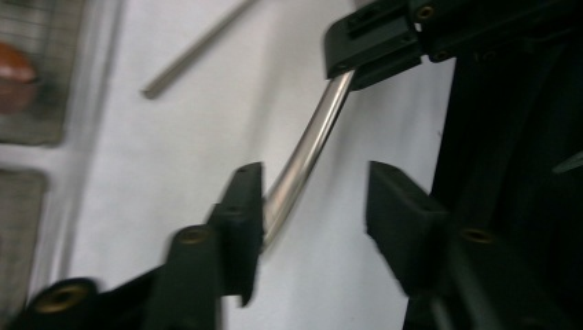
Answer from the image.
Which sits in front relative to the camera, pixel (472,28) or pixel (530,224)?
Of pixel (472,28) and pixel (530,224), the shallower in depth is pixel (472,28).
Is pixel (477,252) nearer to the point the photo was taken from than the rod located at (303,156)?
yes
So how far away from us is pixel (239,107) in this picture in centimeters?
Measured from the camera, pixel (239,107) is 20.4 centimeters away.
